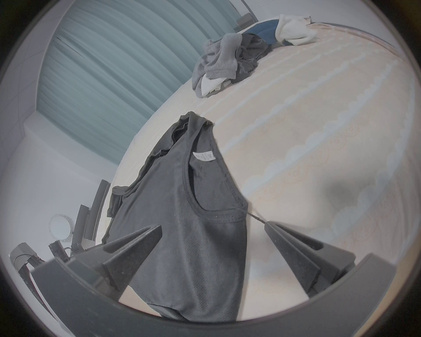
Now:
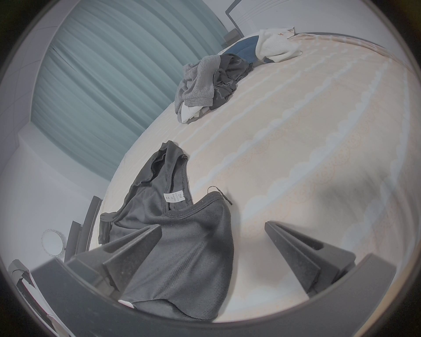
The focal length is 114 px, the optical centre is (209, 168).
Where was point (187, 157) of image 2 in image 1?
[212, 123]
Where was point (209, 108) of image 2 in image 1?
[231, 81]
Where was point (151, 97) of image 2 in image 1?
[161, 79]
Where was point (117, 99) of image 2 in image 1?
[126, 82]
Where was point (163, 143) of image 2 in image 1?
[182, 116]
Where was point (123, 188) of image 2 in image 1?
[135, 165]
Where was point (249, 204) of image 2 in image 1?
[289, 153]
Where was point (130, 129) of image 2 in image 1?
[139, 113]
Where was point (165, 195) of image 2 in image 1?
[194, 153]
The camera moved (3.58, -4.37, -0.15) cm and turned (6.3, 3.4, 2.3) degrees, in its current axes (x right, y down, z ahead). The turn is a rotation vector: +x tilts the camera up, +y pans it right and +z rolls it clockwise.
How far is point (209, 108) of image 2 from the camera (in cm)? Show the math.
Same point in image 1: (231, 81)
Lens distortion: too large to triangulate
Depth: about 30.0 cm
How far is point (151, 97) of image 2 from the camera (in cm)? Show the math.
Same point in image 1: (161, 79)
Lens distortion: too large to triangulate
Depth: about 123.7 cm
